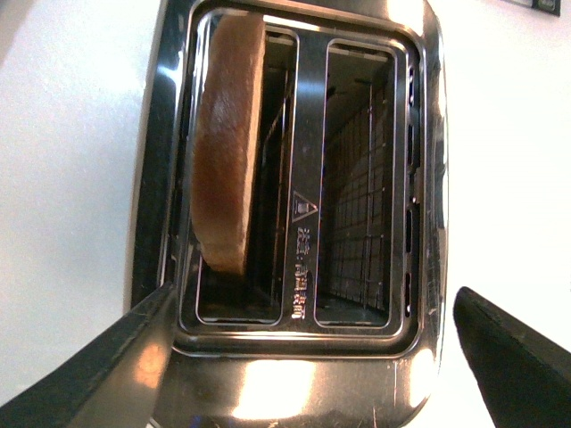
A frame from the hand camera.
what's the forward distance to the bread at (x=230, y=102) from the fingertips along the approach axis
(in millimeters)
58 millimeters
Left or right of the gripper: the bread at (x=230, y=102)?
Left
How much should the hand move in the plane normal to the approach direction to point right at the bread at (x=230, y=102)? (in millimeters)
Left: 28 millimeters; up: 41 millimeters
